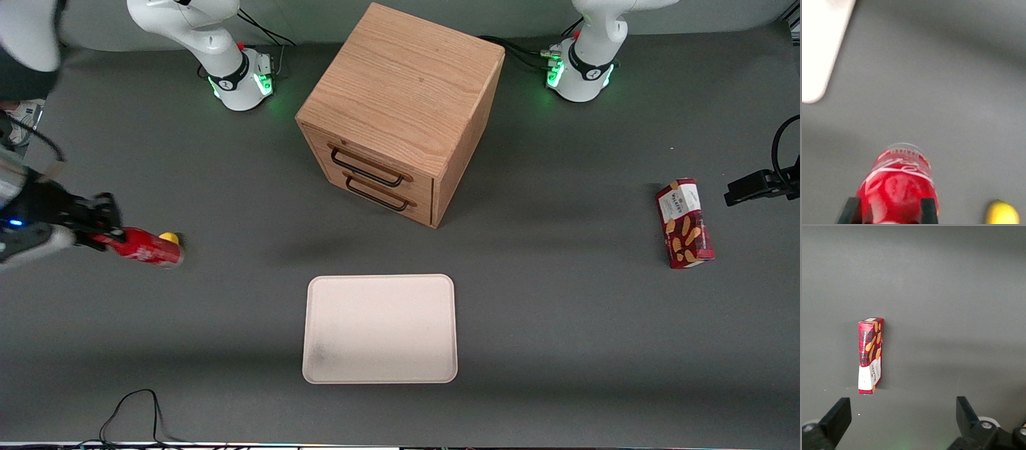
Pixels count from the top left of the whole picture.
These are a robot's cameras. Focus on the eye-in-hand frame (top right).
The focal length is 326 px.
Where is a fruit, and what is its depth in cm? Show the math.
Position in the image: (1002, 220)
Opposite edges: (984, 221), (1019, 222)
Apparent size = sqrt((1019 - 984)^2 + (222 - 221)^2) = 35 px
Actual size: about 6.3 cm
Distance from the camera = focal length * actual size / apparent size = 326 * 6.3 / 35 = 58.7 cm
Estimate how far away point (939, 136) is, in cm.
61.0
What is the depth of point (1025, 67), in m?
0.595
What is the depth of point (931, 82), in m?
0.603
